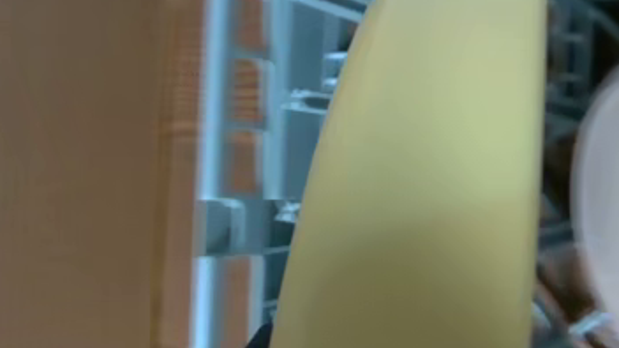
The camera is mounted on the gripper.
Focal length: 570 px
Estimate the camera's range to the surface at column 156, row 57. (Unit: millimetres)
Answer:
Around 491 mm.
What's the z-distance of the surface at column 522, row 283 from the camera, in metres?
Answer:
It's about 0.060 m away.
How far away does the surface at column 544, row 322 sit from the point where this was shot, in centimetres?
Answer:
Estimated at 27.1 cm.
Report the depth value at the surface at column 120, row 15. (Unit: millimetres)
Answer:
I'd estimate 463 mm.
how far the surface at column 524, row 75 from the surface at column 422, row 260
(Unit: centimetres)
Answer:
The distance is about 2.5 cm.
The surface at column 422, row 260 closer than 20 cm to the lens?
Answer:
Yes.
